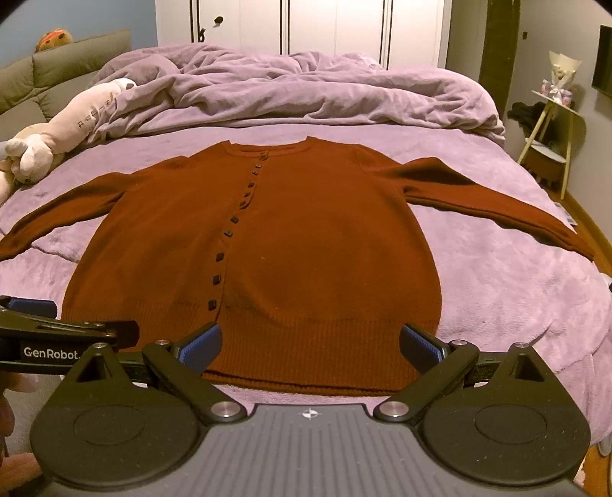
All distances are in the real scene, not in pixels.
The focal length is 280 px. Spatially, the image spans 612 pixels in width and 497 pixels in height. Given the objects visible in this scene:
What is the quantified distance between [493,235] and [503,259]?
52 millimetres

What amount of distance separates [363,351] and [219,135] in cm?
67.2

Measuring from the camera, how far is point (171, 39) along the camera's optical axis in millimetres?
1800

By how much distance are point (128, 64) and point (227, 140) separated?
0.954 m

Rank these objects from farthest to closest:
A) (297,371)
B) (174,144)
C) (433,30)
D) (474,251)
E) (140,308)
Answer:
(433,30) → (174,144) → (474,251) → (140,308) → (297,371)

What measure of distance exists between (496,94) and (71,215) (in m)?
4.055

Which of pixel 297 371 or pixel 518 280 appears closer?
pixel 297 371

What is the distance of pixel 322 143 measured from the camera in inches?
22.71

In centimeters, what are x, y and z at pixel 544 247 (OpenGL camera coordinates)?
(36.6, 1.7, -33.6)

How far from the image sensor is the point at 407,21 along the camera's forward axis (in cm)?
156.7

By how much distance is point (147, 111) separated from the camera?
750mm

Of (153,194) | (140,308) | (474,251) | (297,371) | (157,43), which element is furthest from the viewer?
(157,43)

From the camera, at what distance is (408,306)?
0.889 ft

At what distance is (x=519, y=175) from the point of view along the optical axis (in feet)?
1.770

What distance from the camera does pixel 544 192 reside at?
49.4 centimetres

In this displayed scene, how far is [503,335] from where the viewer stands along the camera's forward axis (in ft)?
0.820

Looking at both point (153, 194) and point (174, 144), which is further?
point (174, 144)

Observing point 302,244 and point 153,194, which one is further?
point 153,194

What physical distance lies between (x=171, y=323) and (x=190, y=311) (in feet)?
0.080

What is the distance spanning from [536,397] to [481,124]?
95.2cm

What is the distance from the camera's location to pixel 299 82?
0.743 meters

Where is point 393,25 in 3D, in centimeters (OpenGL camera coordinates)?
(65.1, 183.1, -162.1)

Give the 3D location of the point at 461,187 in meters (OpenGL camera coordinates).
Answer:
(0.270, 0.126, -0.449)
